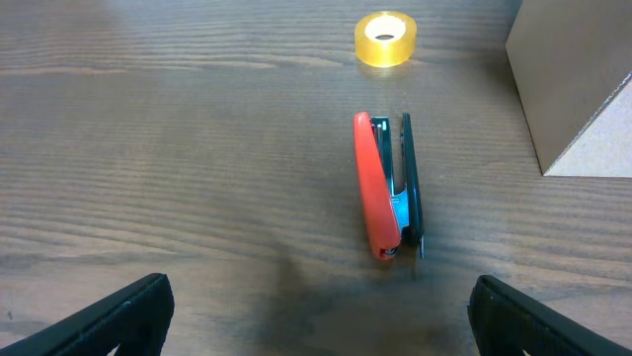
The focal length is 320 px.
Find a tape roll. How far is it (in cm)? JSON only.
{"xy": [387, 29], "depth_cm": 27.7}
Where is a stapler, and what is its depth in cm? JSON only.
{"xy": [391, 208], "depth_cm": 18.1}
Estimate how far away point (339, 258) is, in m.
0.19
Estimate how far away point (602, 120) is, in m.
0.16
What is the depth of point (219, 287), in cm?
19.3
